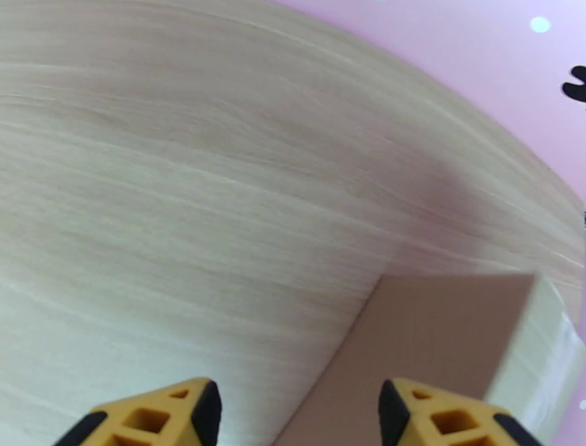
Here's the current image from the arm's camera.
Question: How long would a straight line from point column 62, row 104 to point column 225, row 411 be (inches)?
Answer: 11.4 in

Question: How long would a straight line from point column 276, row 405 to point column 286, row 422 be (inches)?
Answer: 0.8 in

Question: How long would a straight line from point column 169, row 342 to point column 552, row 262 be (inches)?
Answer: 21.8 in

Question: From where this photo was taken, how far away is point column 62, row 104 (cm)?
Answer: 21.4 cm

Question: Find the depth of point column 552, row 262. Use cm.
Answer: 41.2 cm

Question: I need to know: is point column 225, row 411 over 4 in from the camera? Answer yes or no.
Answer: yes

